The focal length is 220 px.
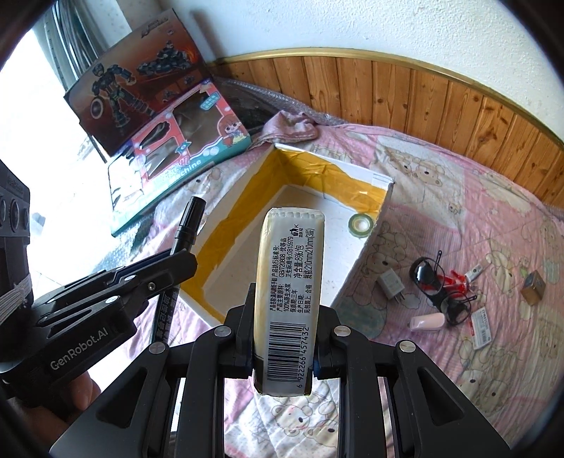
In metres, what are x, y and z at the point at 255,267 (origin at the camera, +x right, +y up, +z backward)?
(-0.044, -0.063, -0.398)

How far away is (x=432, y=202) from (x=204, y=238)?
451 millimetres

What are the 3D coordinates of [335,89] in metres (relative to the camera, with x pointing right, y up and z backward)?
(0.148, 0.379, -0.468)

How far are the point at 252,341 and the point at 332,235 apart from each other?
0.34 meters

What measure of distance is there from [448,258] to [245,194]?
39.8 centimetres

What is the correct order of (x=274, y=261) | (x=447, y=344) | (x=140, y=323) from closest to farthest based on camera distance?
(x=274, y=261), (x=447, y=344), (x=140, y=323)

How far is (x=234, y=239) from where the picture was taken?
1.331ft

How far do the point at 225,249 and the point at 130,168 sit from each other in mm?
449

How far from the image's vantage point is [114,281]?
0.11 m

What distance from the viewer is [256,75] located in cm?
54.0

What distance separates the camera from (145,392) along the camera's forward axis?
0.04m

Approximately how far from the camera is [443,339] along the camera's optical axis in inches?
9.82

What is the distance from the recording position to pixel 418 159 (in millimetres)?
439

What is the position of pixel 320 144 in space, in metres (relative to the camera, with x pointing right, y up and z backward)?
(0.108, 0.232, -0.526)

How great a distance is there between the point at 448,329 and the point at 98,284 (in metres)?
0.45

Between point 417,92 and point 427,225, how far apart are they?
1.018 feet

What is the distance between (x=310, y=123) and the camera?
560 mm

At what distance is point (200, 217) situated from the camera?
0.15 metres

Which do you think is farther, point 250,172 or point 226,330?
point 250,172

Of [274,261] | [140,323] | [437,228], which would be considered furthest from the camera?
[140,323]

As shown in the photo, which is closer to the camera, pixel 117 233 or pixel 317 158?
pixel 317 158

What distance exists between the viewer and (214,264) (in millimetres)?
383

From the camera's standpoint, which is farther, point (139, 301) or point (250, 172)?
point (250, 172)
